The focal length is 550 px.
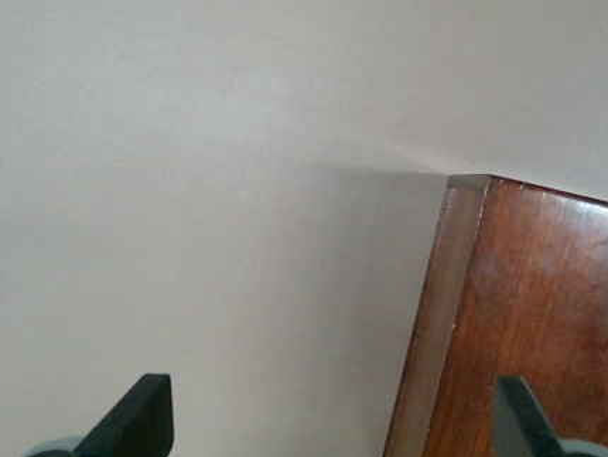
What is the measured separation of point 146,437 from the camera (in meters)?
0.145

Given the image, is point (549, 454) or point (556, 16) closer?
point (549, 454)

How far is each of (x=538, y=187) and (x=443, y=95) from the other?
23.9 centimetres

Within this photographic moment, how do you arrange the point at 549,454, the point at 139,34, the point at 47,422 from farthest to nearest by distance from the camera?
the point at 47,422 → the point at 139,34 → the point at 549,454

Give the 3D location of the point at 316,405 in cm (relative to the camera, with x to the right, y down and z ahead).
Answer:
(1.5, 19.9, 63.1)

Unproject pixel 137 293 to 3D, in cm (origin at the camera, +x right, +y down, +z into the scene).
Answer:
(-18.5, 7.2, 64.7)

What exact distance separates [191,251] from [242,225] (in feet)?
0.211

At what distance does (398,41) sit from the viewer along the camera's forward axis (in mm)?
586

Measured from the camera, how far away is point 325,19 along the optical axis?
59.4 centimetres

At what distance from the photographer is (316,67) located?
600 mm

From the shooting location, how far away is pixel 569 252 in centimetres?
37.8

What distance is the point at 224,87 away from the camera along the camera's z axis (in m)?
0.615

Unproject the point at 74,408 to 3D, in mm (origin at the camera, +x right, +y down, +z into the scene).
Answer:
(-259, 204, 667)

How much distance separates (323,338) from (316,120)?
0.798 feet

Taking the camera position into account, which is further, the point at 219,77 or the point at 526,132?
the point at 219,77

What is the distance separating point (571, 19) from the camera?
0.560m

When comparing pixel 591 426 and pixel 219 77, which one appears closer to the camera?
pixel 591 426

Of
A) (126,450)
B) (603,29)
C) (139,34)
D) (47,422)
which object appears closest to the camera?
(126,450)

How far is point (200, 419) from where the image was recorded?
0.650 meters

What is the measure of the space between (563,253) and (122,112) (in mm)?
487

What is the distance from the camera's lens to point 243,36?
0.607 m

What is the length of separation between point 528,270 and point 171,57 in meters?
0.447

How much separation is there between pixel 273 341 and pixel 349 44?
342 mm
